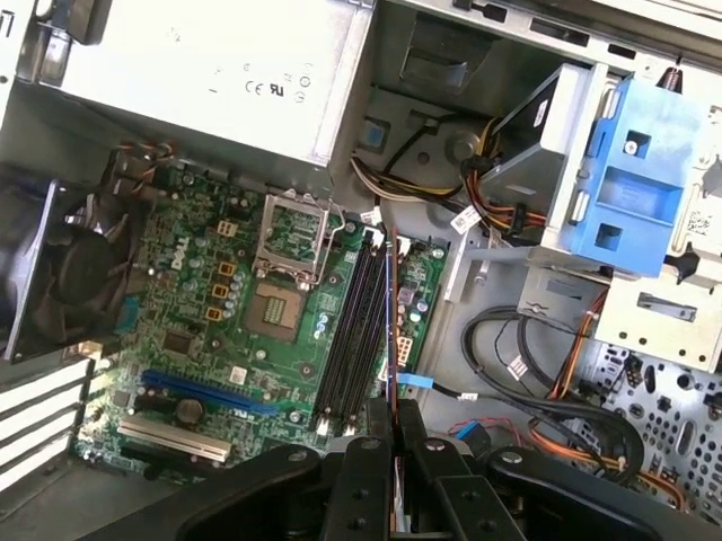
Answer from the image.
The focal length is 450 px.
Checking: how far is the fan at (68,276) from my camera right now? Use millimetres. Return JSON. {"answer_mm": 239}
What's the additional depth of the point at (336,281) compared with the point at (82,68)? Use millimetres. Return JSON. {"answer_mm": 148}
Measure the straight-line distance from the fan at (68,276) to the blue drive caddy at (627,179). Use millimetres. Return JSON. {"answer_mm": 287}
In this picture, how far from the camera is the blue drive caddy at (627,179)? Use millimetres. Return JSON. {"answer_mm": 203}
